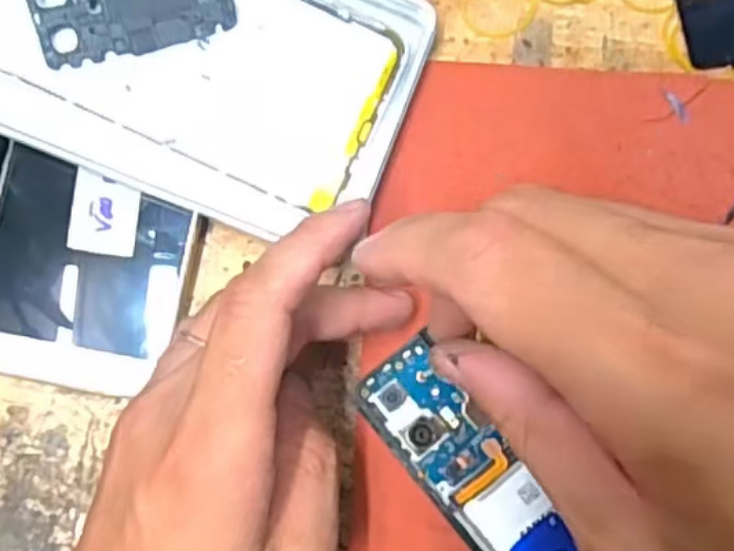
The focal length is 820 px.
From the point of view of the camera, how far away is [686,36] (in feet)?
1.037

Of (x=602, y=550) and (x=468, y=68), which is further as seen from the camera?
(x=468, y=68)

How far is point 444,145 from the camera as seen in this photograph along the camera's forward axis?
302 millimetres

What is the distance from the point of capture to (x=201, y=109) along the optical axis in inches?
11.43

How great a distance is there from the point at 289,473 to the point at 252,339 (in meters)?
0.051

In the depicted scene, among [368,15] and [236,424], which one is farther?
[368,15]

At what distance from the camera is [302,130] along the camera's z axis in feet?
0.974

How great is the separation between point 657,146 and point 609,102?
0.024 metres

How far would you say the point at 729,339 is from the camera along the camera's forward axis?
152 mm

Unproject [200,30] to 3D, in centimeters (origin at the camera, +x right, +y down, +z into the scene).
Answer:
(-5.9, -8.6, 29.3)

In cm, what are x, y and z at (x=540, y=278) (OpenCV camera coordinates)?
(3.4, 0.1, 16.1)

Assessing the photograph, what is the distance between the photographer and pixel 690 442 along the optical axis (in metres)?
0.149

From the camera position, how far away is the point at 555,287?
0.160 meters

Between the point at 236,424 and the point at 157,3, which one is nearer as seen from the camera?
the point at 236,424

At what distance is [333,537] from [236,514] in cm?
3.7

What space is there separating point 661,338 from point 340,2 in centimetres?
19.6

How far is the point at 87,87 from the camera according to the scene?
285mm

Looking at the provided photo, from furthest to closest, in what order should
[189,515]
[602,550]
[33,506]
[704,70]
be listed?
[704,70] → [33,506] → [189,515] → [602,550]

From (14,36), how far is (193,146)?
7.1 cm

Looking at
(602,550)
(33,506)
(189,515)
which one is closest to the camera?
(602,550)

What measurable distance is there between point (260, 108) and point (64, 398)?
12.5cm

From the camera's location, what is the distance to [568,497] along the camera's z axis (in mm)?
191

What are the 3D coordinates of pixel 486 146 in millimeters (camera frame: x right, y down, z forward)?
(44, -47, 304)
